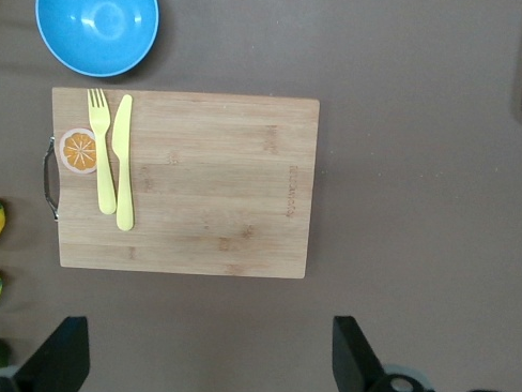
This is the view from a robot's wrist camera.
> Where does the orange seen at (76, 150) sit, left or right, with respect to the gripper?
left
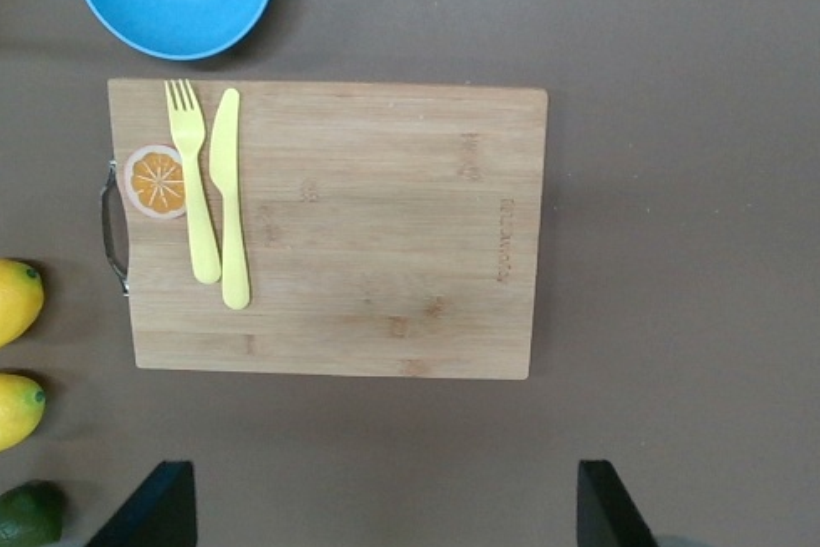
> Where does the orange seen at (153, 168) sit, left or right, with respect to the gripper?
left
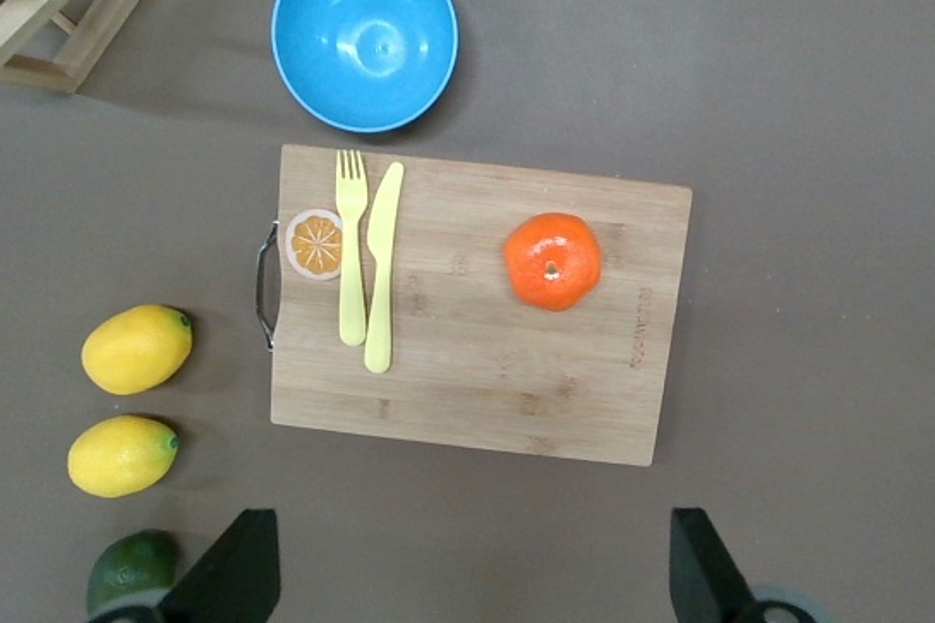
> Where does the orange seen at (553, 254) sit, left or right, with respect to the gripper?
right
